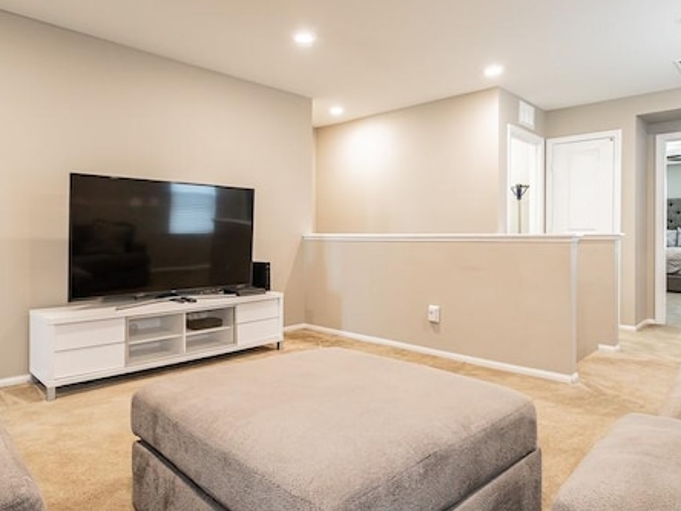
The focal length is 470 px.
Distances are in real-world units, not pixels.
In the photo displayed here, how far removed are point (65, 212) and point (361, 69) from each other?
2.62 metres

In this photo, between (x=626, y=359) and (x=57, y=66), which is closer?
(x=57, y=66)

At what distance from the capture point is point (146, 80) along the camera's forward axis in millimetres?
3474

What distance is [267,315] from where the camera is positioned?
3.87m

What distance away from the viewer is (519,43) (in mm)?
3523

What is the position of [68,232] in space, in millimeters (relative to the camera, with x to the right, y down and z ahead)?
(-1834, -155, 3025)

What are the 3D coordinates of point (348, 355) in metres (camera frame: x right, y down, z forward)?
(0.03, 0.40, 1.89)

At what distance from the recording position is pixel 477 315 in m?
3.61

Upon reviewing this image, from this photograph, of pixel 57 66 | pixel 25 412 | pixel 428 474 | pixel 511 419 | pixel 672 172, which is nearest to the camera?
pixel 428 474

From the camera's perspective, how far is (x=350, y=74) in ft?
13.5

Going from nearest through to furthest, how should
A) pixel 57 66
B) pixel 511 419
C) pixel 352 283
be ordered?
pixel 511 419 < pixel 57 66 < pixel 352 283

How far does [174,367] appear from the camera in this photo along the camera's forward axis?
3.39 metres

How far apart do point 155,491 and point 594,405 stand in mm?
2467

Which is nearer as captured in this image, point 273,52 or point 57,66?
point 57,66

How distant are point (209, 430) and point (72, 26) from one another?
121 inches

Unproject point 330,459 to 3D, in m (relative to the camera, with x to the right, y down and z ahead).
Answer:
(-0.02, 0.45, 1.04)

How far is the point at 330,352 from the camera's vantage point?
76.8 inches

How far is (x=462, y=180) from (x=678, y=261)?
565 cm

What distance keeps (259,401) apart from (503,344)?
257cm

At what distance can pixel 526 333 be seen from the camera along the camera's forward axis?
3371mm

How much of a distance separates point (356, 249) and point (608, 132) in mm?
3135

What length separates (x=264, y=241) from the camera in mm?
4396

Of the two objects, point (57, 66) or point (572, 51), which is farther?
point (572, 51)
